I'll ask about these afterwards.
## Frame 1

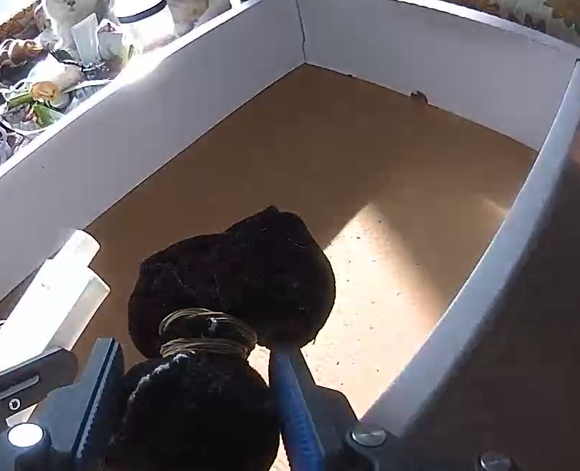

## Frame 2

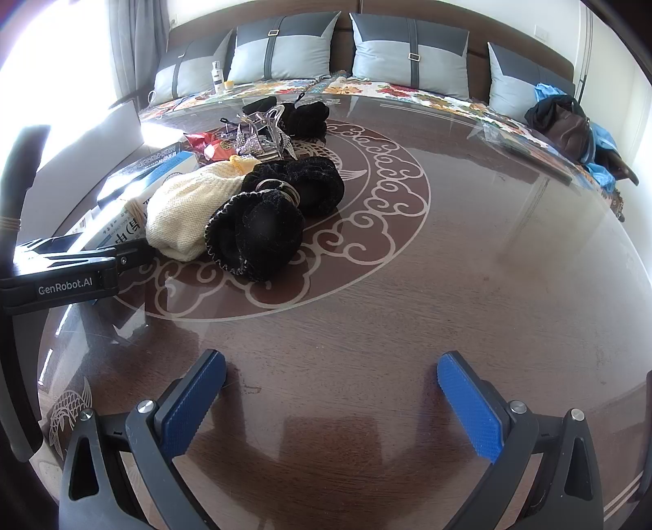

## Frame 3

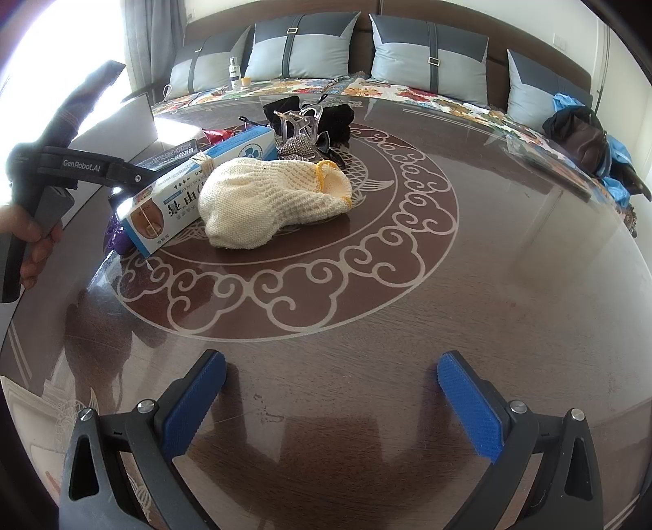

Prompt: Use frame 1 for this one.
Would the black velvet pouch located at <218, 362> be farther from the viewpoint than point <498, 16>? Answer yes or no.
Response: No.

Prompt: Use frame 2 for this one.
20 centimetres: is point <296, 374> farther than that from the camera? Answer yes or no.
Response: No.

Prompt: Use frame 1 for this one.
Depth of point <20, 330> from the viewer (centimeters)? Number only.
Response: 18.5

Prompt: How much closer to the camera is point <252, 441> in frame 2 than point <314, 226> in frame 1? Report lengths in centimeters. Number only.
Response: 23.1

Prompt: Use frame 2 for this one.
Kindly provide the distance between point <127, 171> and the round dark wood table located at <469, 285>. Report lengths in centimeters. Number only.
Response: 32.5

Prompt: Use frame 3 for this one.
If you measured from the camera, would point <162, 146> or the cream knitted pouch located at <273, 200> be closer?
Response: cream knitted pouch located at <273, 200>

